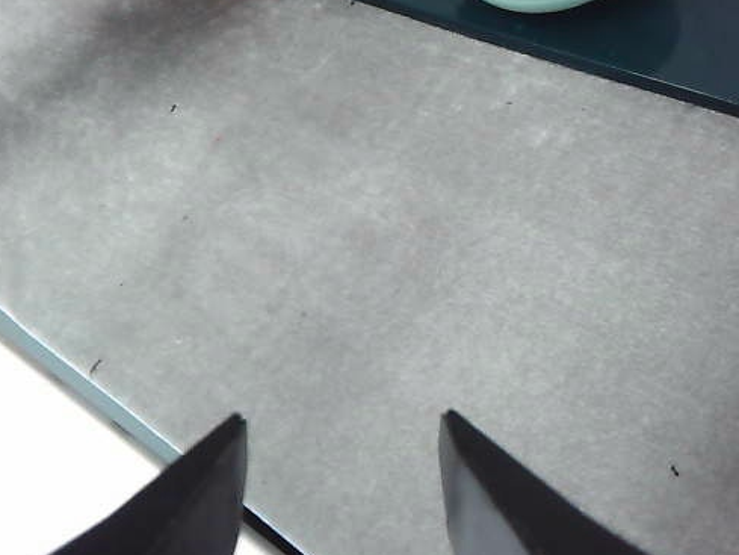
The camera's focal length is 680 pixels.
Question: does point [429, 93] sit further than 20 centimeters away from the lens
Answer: yes

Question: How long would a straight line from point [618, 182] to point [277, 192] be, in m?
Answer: 0.167 meters

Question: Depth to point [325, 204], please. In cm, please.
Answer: 34.7 centimeters

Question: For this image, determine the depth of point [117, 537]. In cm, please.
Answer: 8.0 centimeters

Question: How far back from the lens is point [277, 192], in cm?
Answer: 35.8 centimeters

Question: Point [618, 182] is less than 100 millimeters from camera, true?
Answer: no

